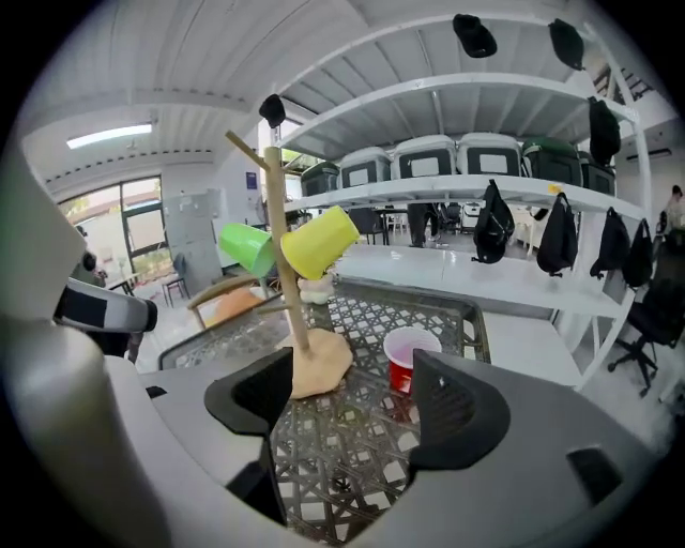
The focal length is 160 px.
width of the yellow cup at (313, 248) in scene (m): 0.05
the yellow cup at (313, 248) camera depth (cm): 17
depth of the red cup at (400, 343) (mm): 205
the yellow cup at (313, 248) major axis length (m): 0.08
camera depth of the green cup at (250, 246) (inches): 7
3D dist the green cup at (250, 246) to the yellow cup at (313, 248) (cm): 9
